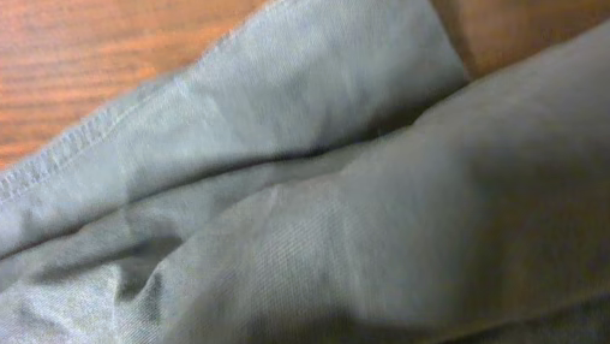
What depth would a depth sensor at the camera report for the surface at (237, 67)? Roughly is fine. 13 centimeters.
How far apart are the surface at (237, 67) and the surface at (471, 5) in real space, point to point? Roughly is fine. 8 centimeters.
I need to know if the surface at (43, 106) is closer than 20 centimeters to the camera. Yes.
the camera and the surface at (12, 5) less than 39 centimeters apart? Yes.
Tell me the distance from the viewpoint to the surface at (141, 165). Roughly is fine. 15 centimeters.
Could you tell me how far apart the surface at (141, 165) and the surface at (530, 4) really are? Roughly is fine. 14 centimeters.
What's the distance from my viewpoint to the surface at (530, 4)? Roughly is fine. 11 centimeters.
